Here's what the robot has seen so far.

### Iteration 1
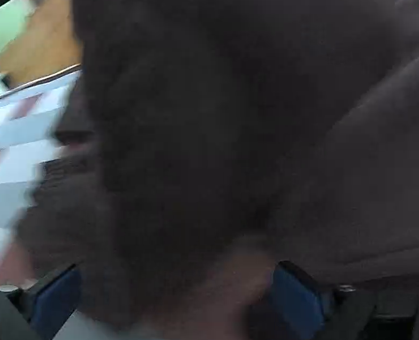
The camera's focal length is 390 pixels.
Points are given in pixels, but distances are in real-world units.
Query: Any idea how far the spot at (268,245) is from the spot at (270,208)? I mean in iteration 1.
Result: approx. 2.2 cm
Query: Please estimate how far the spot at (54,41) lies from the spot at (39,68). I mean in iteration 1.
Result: approx. 13.7 cm

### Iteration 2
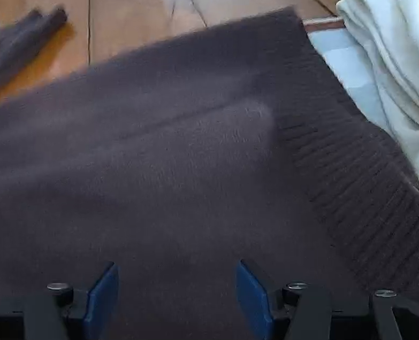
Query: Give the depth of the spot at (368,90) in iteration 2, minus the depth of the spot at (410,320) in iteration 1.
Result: 21.0 cm
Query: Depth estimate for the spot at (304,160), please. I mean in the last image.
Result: approx. 24.5 cm
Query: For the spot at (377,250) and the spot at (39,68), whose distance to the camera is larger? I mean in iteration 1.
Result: the spot at (39,68)
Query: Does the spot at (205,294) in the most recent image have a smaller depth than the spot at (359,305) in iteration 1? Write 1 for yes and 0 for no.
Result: 0
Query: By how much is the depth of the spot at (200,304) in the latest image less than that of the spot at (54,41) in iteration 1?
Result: 62.2 cm
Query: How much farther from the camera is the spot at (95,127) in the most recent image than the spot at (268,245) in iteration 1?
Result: 7.9 cm
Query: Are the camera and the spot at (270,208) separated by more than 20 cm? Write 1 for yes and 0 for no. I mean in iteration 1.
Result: 1
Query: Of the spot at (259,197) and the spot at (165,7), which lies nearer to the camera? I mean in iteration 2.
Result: the spot at (259,197)
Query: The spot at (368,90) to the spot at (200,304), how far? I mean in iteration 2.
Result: approx. 20.1 cm
